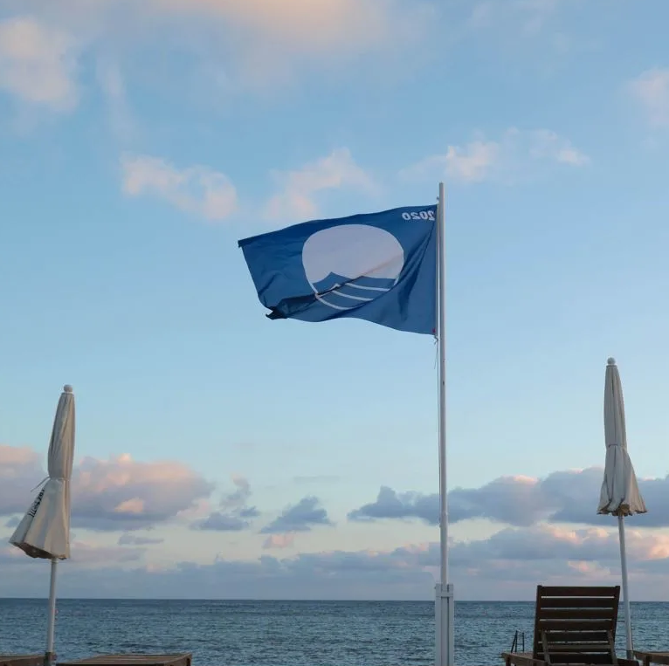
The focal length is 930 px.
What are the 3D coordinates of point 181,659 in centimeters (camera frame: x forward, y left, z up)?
(804, 132, -281)

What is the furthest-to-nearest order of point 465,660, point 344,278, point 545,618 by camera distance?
point 465,660 → point 344,278 → point 545,618

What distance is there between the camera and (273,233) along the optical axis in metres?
12.0

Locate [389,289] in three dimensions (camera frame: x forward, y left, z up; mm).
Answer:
(11579, -691, 546)

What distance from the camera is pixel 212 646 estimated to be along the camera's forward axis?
53.7m

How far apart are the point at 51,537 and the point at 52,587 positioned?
1.74ft

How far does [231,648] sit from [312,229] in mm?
44350

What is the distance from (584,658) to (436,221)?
5.71 metres

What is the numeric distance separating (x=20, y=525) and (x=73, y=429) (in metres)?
0.99

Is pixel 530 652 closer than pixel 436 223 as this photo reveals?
Yes

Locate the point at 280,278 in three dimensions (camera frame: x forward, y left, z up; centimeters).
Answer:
(1178, 68, 69)

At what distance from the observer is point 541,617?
26.1 ft

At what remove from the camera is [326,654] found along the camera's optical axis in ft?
158

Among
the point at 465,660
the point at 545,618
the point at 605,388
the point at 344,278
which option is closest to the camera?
the point at 545,618

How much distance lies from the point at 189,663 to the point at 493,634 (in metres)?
65.1

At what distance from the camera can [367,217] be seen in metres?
11.9

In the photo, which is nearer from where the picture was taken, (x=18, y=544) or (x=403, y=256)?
(x=18, y=544)

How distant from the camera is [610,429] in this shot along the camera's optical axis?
9599mm

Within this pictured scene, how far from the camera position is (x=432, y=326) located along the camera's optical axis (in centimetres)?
1130

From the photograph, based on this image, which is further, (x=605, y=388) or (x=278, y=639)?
(x=278, y=639)

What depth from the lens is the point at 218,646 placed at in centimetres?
5361

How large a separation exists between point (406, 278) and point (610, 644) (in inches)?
202

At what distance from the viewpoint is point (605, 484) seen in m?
9.42
